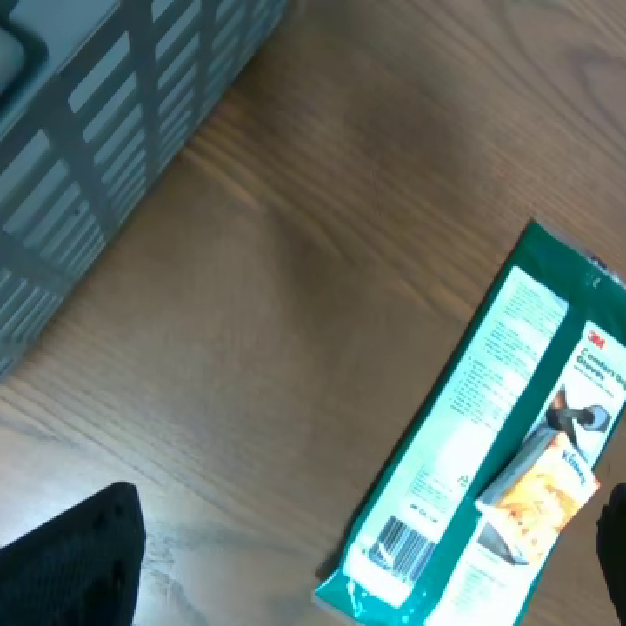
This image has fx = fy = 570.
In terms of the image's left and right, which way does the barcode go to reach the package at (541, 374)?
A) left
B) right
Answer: B
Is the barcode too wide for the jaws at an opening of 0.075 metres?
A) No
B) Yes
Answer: A
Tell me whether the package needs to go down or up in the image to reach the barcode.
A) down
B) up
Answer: A
